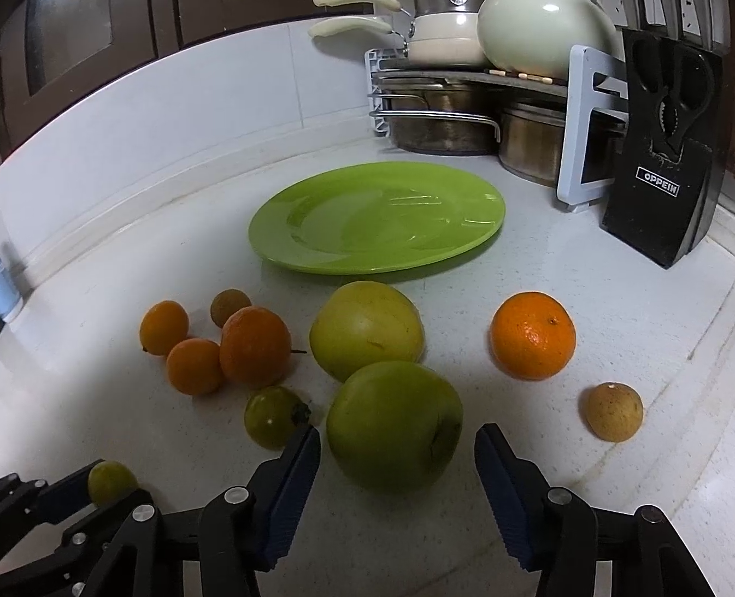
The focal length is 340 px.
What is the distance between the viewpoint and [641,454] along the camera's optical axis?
104mm

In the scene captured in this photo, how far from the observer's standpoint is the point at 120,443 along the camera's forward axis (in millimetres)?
146

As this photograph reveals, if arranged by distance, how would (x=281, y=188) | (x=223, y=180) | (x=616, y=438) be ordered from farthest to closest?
(x=223, y=180) → (x=281, y=188) → (x=616, y=438)

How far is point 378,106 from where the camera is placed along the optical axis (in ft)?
1.686

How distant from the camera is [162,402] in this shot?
0.549ft

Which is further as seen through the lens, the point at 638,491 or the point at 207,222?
the point at 207,222

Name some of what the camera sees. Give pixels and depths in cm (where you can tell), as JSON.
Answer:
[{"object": "white counter", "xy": [639, 302], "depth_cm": 18.0}, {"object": "pot rack", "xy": [591, 136]}, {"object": "small green tomato", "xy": [272, 417], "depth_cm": 12.7}, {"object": "yellow-green pear", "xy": [366, 330], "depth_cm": 13.4}, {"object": "green plate", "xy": [376, 220], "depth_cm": 28.4}, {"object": "green apple", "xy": [395, 425], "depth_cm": 9.1}]

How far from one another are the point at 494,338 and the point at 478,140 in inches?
14.66

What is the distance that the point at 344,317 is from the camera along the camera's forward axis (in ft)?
0.455

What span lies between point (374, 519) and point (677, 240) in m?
0.297

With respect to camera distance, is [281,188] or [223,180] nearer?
[281,188]

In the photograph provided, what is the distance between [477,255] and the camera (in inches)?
9.29

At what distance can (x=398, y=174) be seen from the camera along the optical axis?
0.351 meters

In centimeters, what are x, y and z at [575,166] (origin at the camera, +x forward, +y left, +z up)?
(24.3, -18.0, 12.4)

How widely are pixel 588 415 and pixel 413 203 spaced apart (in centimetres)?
24.0

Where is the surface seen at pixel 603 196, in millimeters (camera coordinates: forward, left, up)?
(296, -256, 123)

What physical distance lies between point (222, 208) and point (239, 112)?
0.205 metres

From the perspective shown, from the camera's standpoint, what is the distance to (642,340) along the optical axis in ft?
0.509
